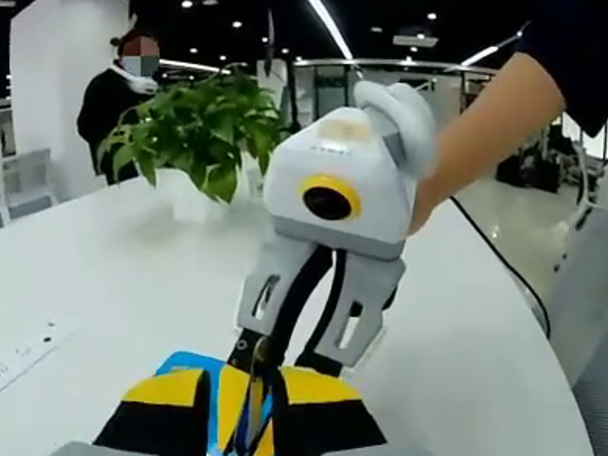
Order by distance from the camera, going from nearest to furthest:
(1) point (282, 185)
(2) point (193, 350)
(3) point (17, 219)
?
(1) point (282, 185)
(2) point (193, 350)
(3) point (17, 219)

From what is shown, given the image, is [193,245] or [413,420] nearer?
[413,420]

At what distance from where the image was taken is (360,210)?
0.147 metres

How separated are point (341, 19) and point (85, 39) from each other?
12.454ft

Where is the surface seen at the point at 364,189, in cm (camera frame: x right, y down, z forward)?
(2.7, -1.6, 14.0)

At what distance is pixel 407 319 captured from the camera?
376 mm

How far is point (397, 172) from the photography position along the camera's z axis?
0.474 feet

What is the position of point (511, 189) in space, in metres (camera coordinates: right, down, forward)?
(3.486, -0.586, 4.641)

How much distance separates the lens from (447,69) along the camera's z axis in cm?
525.7

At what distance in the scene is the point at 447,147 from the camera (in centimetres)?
22.5

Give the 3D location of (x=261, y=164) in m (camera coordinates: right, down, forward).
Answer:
(-0.089, -0.137, 0.700)

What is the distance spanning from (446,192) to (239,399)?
198mm

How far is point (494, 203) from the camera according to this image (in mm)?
3882

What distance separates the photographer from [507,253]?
8.154 ft

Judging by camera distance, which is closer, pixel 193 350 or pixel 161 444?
pixel 161 444

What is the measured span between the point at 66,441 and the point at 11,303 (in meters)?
0.293

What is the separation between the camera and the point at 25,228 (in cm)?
63.5

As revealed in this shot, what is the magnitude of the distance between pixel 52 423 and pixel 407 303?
1.370 feet

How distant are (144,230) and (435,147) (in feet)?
2.114

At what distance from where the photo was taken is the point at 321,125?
0.149m

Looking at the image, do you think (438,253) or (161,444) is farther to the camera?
(438,253)

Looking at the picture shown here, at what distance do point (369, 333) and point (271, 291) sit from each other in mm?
58

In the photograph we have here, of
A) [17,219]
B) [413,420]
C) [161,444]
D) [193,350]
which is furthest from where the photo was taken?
[17,219]
